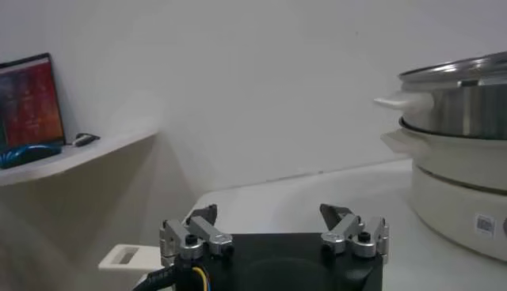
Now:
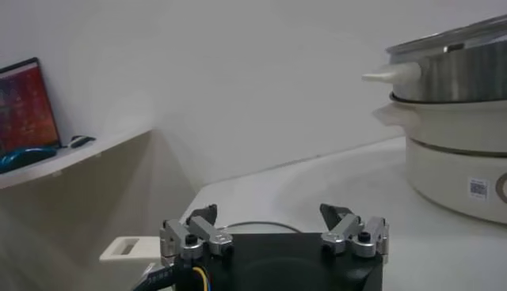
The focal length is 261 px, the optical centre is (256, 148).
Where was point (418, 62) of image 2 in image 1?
[432, 93]
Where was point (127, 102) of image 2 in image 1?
[135, 104]
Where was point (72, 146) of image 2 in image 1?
[76, 144]
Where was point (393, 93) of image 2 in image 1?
[403, 119]
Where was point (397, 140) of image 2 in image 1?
[403, 162]
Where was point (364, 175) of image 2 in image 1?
[367, 196]
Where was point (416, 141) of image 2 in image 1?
[423, 169]
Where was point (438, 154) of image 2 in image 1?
[445, 186]
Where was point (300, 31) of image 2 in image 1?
[312, 47]
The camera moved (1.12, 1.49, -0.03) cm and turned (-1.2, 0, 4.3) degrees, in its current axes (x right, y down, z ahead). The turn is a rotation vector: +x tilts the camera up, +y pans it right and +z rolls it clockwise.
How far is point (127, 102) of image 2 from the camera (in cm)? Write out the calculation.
In image 1: (135, 104)
Lens distortion: small
With the camera's turn undone = (135, 104) rotated by (1.2, 0, -4.3) degrees = (131, 108)
Shift in y = 108 − 102 = 6 px, too small to triangulate
Depth by eye ≈ 71.8 cm
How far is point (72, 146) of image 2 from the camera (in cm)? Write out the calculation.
In image 1: (76, 144)
Lens distortion: small
With the camera's turn undone = (76, 144) rotated by (1.2, 0, -4.3) degrees = (76, 152)
Shift in y = 152 − 146 = 6 px, too small to triangulate
Depth by eye ≈ 61.5 cm
